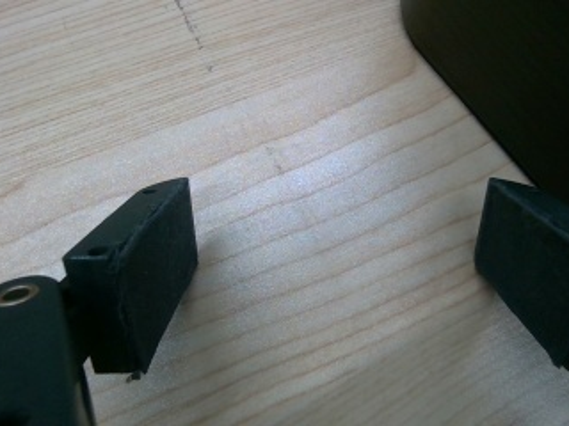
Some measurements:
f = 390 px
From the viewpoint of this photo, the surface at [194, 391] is one hundred two millimetres away.
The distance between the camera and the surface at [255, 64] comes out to one hundred forty-four millimetres.
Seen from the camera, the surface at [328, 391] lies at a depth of one hundred one millimetres.
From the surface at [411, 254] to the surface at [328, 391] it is forty-six millimetres.
